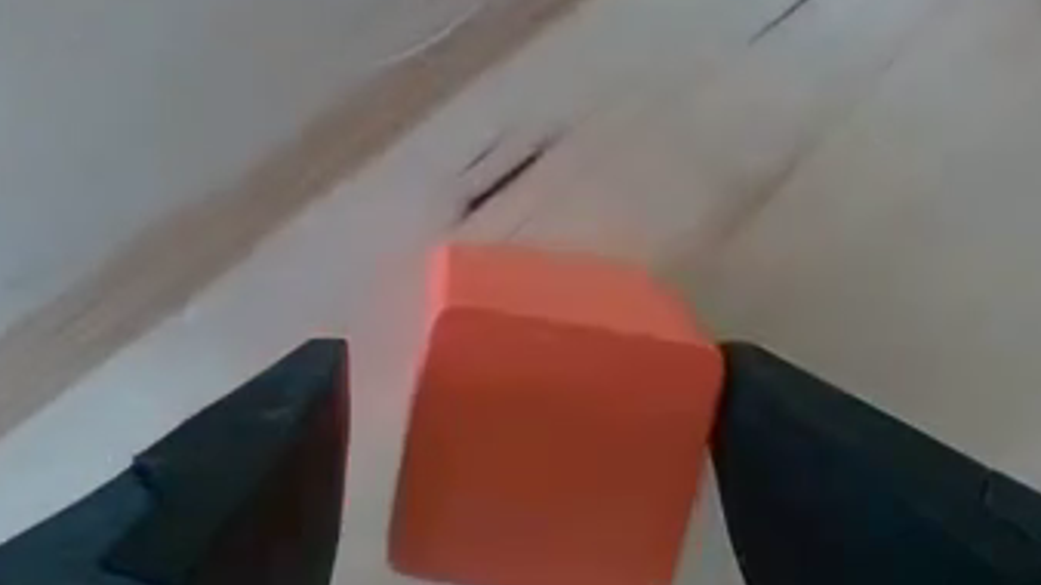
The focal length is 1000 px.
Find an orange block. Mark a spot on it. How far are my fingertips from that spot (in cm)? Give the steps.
Where the fingertips would meet: at (549, 393), depth ≈ 11.0 cm
Orange block: at (568, 383), depth ≈ 9.8 cm
Forward = object depth - fingertip depth = 9.8 - 11.0 = -1.2 cm
Right of the fingertips ≈ 0.1 cm
Down from the fingertips ≈ -0.3 cm
Total distance = √(forward² + right² + down²) = √((-1.2)² + 0.1² + (-0.3)²) = 1.2 cm
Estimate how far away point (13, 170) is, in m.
0.128
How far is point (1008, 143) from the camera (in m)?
0.125
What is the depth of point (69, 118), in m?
0.127
